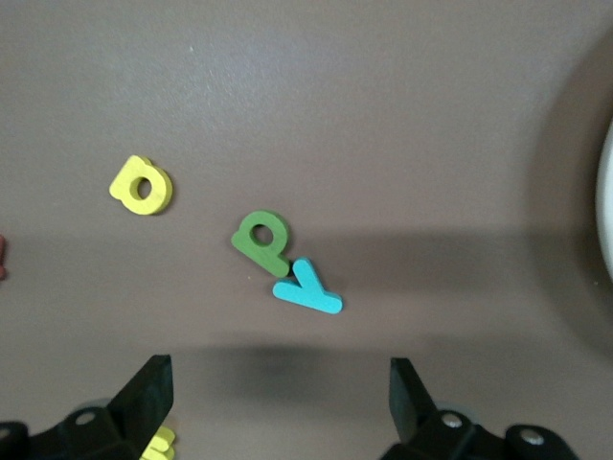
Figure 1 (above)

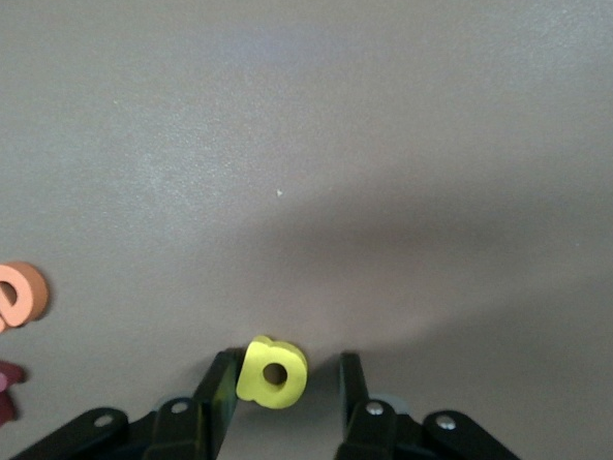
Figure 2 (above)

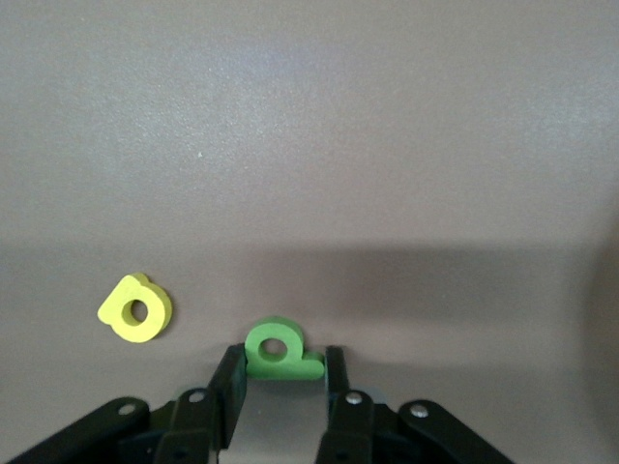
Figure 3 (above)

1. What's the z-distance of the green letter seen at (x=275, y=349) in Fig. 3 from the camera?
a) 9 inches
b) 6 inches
b)
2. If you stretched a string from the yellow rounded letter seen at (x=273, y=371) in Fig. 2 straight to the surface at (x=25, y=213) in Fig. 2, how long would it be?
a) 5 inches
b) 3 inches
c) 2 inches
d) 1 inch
a)
